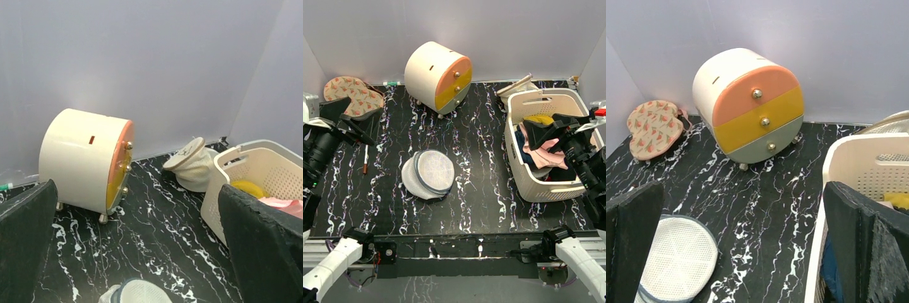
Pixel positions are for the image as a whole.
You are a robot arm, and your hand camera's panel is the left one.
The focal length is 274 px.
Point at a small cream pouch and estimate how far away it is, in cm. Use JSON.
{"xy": [190, 165], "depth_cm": 80.9}
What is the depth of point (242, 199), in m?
0.112
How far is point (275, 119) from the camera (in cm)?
94.2
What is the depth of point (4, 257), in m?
0.093
